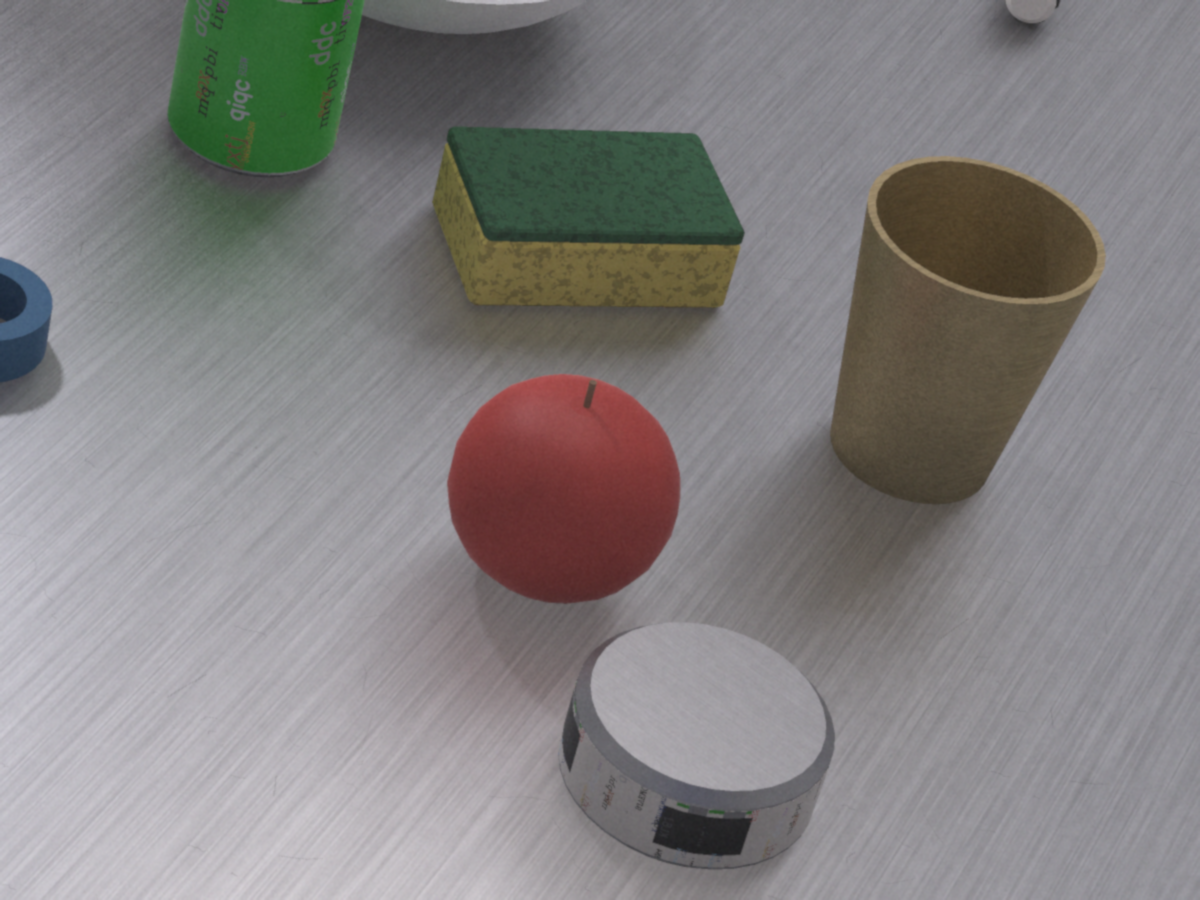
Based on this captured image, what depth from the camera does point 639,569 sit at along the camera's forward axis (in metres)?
1.183

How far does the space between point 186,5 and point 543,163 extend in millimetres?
147

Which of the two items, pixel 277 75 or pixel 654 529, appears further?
pixel 277 75

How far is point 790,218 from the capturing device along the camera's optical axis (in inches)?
55.87

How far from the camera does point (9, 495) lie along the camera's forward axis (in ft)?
3.899

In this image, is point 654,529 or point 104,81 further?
point 104,81

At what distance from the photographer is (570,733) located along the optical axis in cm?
112.7

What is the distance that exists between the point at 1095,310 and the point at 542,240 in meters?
0.242

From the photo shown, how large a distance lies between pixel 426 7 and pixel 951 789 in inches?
16.38

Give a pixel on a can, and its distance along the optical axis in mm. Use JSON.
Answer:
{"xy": [695, 745], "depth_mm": 1113}

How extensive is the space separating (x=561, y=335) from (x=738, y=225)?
8.0 centimetres

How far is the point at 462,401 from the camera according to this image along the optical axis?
4.203 feet

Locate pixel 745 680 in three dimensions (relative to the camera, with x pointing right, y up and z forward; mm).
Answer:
(47, -74, 1142)

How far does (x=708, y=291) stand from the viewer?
1351 millimetres

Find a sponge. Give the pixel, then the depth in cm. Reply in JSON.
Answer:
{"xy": [586, 218], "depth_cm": 132.3}

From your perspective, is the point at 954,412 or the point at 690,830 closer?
the point at 690,830

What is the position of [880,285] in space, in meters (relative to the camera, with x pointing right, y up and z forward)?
(0.098, 0.058, 1.243)

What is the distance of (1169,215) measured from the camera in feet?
4.863

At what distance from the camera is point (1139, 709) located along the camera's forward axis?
122.9 cm
